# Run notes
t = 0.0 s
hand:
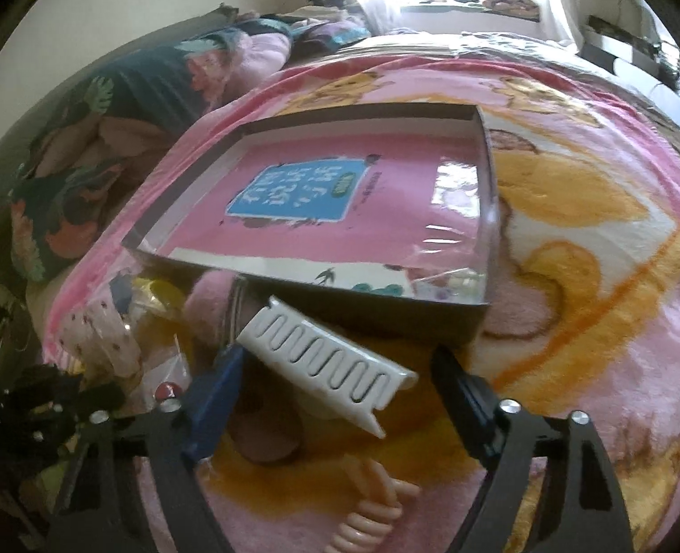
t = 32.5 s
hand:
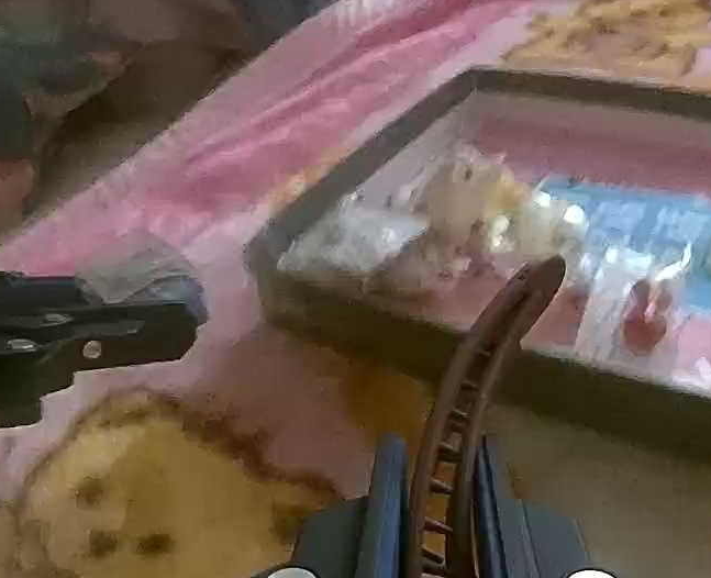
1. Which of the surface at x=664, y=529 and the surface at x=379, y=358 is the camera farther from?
the surface at x=379, y=358
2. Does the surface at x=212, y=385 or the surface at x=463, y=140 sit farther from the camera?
the surface at x=463, y=140
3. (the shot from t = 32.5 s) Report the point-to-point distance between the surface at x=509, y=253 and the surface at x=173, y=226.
24.1 centimetres
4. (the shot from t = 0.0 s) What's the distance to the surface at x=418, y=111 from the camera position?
23.4 centimetres
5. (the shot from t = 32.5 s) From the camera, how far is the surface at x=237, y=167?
48.4 centimetres
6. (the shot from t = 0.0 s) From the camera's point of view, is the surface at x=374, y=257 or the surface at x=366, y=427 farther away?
the surface at x=374, y=257
